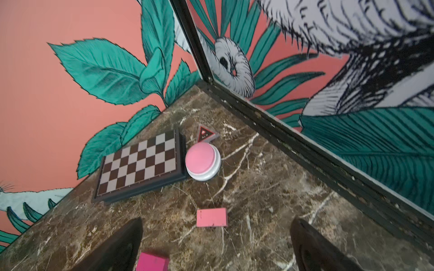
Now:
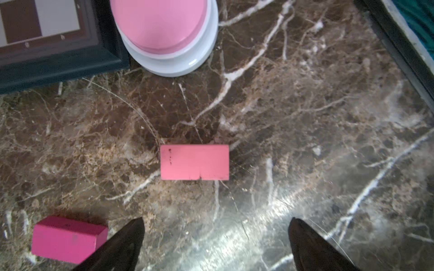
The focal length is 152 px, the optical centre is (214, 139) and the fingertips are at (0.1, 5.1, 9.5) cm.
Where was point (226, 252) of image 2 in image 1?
out of view
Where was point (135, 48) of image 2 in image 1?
[191, 172]
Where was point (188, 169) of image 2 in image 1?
[208, 220]
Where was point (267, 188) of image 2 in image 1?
[248, 232]
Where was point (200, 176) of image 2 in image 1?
[213, 223]
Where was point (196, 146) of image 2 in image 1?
[212, 209]
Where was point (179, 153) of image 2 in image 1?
[204, 212]
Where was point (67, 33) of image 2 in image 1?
[171, 171]
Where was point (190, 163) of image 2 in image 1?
[209, 217]
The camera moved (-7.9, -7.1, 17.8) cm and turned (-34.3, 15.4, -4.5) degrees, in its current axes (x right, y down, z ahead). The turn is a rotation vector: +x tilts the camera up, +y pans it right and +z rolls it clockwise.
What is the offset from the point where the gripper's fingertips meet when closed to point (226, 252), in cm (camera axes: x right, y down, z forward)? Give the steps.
Match in image 1: out of view, so can't triangulate
Depth ≈ 15.1 cm
Right of the camera ≈ 1.1 cm
Down from the camera ≈ 10.5 cm
Offset = (right, down, depth) − fingertips = (1.1, 10.5, 15.1) − (0.1, 5.1, 9.5) = (1.0, 5.4, 5.6) cm
If I closed now, would that point be between the fingertips? no
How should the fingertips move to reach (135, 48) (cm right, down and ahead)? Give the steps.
Match in image 1: (191, 172)
Lens distortion: small, but non-square pixels can throw off triangulation
Depth ≈ 12.0 cm
Right of the camera ≈ -6.3 cm
Down from the camera ≈ -6.7 cm
Offset = (right, down, depth) − fingertips = (-6.3, -6.7, 12.0) − (0.1, 5.1, 9.5) = (-6.4, -11.8, 2.5) cm
If I closed now, would that point be between the fingertips? no
